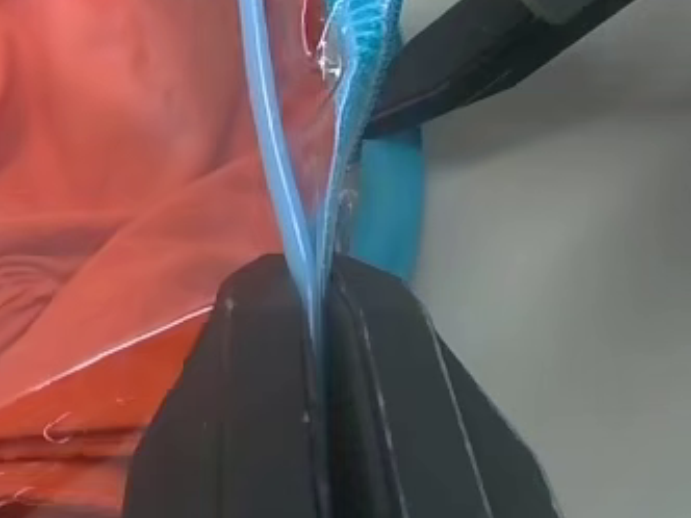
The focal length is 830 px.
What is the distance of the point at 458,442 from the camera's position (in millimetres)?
67

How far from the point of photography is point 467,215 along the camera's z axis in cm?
19.6

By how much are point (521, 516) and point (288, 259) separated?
0.036 meters

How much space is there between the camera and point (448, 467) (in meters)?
0.064

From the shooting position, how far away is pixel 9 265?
142mm

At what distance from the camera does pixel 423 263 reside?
0.193m

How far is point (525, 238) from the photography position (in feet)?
0.630

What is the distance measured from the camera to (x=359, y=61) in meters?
0.099

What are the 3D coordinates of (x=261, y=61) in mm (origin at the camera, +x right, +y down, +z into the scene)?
(-12, -27, 112)

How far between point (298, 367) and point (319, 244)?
2.1 centimetres

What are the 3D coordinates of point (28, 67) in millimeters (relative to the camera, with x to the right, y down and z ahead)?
(-70, -42, 172)

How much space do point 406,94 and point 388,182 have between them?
2.1 cm

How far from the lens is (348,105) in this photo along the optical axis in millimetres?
99

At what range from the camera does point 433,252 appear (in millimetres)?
193

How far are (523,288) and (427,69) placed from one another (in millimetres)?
54

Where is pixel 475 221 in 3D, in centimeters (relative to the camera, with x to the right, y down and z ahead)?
(2.9, -0.9, 19.5)
